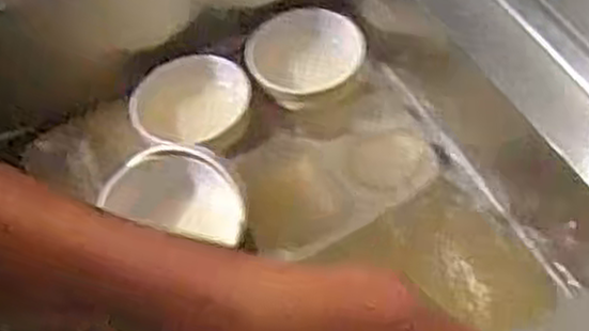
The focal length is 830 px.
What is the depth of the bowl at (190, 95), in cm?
78.6
